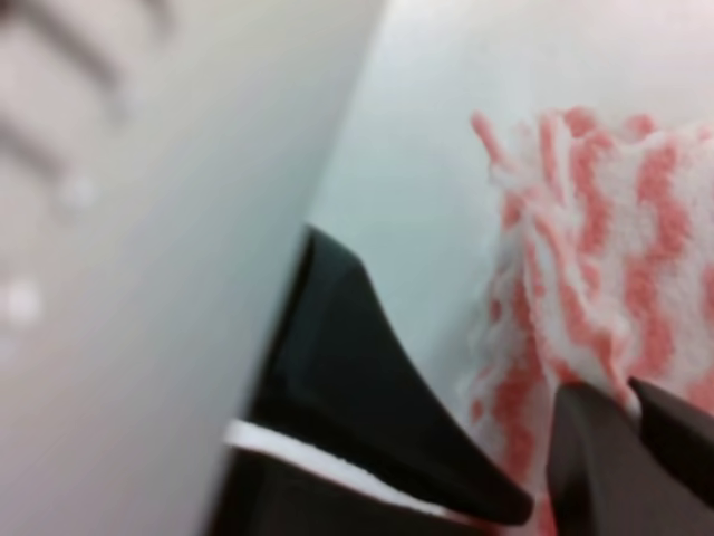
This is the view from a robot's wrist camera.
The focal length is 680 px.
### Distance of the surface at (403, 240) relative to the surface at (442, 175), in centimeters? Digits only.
1.7

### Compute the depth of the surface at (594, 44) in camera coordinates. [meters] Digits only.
0.150

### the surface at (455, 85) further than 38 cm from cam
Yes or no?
No.

